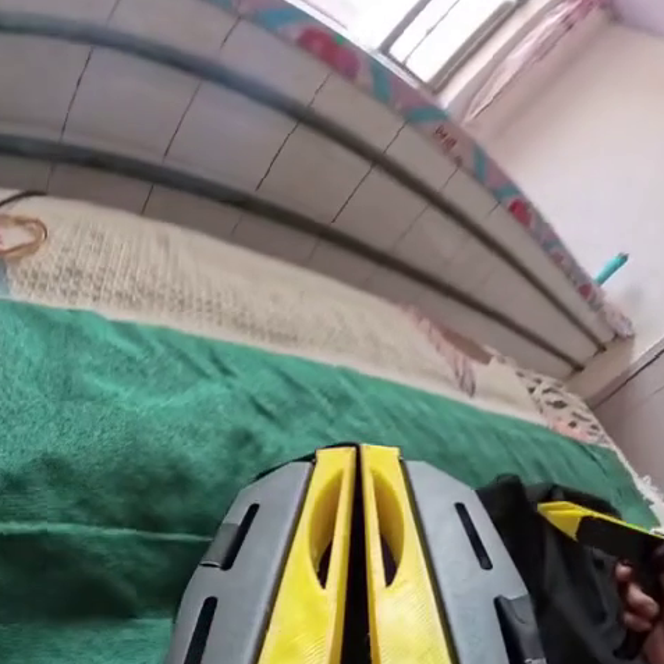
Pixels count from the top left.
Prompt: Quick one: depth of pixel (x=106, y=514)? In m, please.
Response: 0.190

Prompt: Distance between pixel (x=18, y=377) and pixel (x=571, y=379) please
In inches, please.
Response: 118.5

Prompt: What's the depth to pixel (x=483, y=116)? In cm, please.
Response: 312.1

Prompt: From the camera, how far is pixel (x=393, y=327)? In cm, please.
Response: 66.8

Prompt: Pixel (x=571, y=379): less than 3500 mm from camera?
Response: yes

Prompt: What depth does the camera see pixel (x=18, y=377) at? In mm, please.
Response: 219

